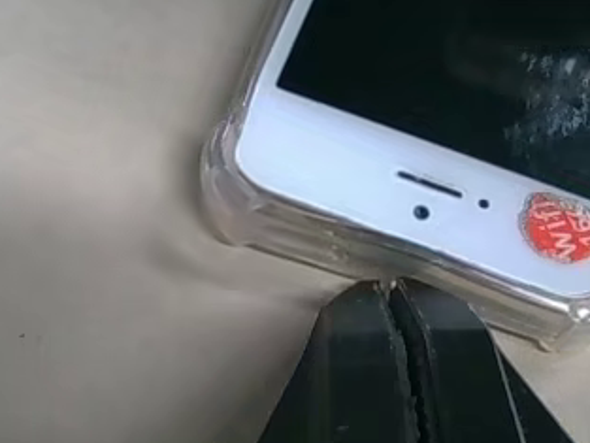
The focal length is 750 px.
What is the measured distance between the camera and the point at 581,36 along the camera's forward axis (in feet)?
0.38

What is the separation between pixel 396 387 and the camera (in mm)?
72

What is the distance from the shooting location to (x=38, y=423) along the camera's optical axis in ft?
0.29

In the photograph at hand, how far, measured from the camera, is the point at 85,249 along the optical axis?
0.331 feet

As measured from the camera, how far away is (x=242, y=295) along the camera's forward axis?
0.10 metres

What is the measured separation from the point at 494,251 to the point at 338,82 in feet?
0.11

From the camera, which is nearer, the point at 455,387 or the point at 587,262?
the point at 455,387

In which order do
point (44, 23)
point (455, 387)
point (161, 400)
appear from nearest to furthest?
point (455, 387) < point (161, 400) < point (44, 23)

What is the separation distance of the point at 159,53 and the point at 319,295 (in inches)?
1.79

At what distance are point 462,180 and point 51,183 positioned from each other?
0.06m

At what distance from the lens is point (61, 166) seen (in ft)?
0.35

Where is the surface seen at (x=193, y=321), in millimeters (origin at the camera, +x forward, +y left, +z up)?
(98, 13, -13)

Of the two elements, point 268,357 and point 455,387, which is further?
point 268,357

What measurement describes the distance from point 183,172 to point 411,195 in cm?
3.3

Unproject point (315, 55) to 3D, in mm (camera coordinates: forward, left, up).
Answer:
(108, -3, 24)

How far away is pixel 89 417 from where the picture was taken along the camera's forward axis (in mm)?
90

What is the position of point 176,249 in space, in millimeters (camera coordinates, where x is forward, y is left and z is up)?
(103, 16, -4)

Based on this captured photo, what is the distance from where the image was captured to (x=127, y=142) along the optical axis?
0.358 feet

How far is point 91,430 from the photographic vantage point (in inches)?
3.52

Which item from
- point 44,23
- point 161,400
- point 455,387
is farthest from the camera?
point 44,23

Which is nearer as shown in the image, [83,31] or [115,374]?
[115,374]
